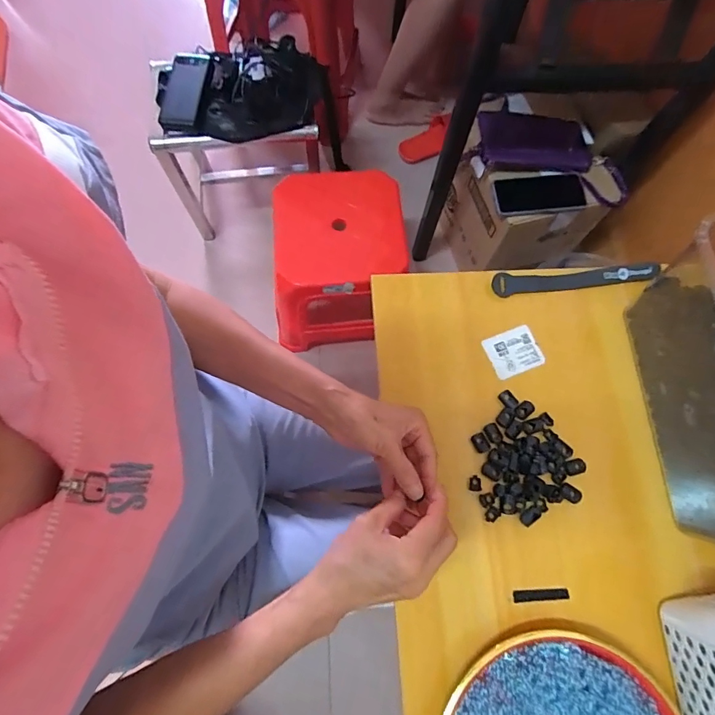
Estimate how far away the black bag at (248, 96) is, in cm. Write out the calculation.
Opposite edges: (158, 108), (318, 79)
Real size ≈ 29.4 cm
Apparent size = √((318 - 158)² + (108 - 79)²) = 163 px
Focal length ≈ 420 px
Depth = focal length × real size / apparent size = 420 × 29.4 / 163 = 75.8 cm
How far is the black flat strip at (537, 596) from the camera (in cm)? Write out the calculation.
Opposite edges: (512, 597), (569, 594)
Real size ≈ 5.4 cm
Apparent size = √((569 - 512)² + (597 - 594)²) = 57 px
Depth = focal length × real size / apparent size = 420 × 5.4 / 57 = 39.8 cm
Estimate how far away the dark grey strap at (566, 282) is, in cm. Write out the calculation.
Opposite edges: (491, 286), (656, 276)
Real size ≈ 19.2 cm
Apparent size = √((656 - 491)² + (286 - 276)²) = 165 px
Depth = focal length × real size / apparent size = 420 × 19.2 / 165 = 48.9 cm
